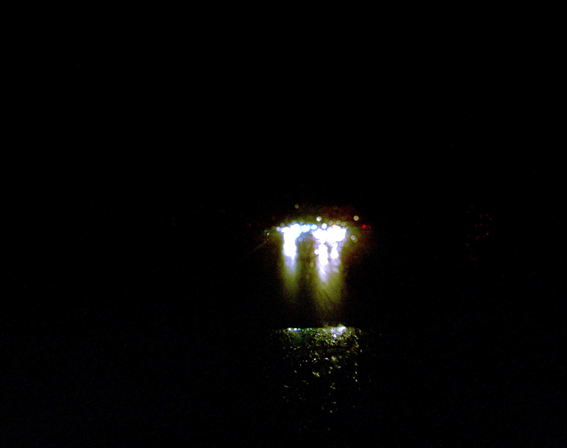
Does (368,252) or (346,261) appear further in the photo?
(368,252)

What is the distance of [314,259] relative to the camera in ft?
31.7

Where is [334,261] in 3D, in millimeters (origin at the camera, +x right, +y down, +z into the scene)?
(2318, 1603, 9193)

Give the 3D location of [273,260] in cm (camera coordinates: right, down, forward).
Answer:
(-54, 163, 955)

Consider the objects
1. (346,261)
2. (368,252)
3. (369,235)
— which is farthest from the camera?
(369,235)

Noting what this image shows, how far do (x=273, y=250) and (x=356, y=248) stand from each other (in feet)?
21.3

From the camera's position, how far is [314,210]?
8.86 feet

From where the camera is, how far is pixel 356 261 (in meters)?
9.37

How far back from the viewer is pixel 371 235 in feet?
79.5

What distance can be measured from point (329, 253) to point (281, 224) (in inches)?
2650

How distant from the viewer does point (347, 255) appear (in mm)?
11278

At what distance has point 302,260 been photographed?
937cm

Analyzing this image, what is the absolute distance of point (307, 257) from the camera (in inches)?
409

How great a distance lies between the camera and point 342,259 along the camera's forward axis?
9.98 m

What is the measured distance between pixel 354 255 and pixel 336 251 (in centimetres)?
207

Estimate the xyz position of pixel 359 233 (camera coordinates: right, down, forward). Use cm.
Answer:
(1087, 103, 2897)

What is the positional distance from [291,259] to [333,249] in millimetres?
5720

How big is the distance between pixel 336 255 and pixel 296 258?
2.69 meters

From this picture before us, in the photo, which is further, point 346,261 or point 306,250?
point 306,250

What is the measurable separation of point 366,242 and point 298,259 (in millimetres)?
14801

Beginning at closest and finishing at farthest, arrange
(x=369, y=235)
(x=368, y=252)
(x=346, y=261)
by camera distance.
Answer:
(x=346, y=261) → (x=368, y=252) → (x=369, y=235)

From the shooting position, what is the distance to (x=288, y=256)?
34.1 ft
